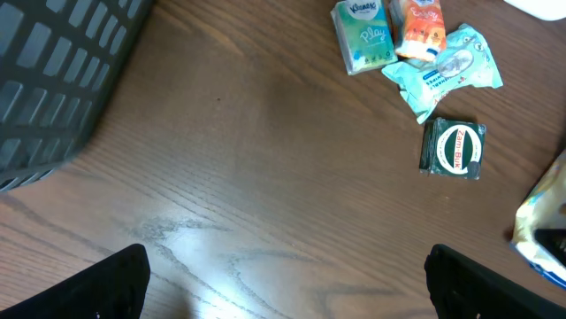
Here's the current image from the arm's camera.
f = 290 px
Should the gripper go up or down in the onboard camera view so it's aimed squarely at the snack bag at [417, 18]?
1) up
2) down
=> 1)
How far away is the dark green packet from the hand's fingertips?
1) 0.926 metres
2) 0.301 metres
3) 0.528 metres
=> 2)
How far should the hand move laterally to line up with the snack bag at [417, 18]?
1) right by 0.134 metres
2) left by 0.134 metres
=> 1)
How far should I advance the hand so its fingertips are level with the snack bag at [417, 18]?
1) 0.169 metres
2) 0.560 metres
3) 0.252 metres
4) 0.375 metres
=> 3)
